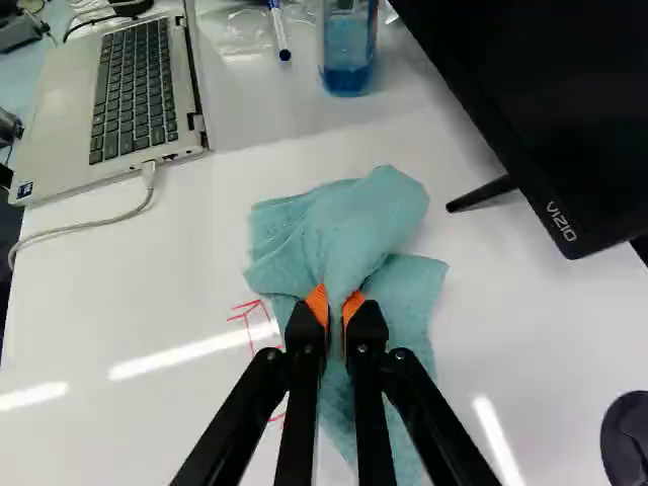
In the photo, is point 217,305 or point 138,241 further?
point 138,241

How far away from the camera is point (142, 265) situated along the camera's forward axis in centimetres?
22.8

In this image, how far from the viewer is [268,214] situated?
225 millimetres

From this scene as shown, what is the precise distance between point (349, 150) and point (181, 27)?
1.119 ft

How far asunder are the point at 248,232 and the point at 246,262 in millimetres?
32

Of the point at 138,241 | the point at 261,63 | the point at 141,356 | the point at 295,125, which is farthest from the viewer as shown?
the point at 261,63

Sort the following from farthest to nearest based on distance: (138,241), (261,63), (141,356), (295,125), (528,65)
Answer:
(261,63), (295,125), (138,241), (141,356), (528,65)

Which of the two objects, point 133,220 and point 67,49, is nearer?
point 133,220

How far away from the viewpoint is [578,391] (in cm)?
18.3

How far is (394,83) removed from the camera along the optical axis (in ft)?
1.041

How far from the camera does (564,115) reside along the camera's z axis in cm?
15.7

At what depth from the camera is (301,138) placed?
286 mm

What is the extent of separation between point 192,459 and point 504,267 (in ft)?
0.839

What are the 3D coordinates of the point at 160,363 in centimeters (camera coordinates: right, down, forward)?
(-14.2, 9.1, 19.6)

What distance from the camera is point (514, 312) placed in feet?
0.680

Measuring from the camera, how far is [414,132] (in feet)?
0.937

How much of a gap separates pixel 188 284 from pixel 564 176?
311 mm

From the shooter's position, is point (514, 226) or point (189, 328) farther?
point (514, 226)

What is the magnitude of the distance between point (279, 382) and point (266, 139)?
0.264 meters

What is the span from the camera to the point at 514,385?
7.35 inches

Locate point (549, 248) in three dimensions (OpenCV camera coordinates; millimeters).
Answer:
(204, -4, 228)

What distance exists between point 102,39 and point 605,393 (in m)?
0.737

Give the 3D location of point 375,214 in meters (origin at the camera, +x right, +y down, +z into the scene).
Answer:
(0.031, -0.029, 0.184)
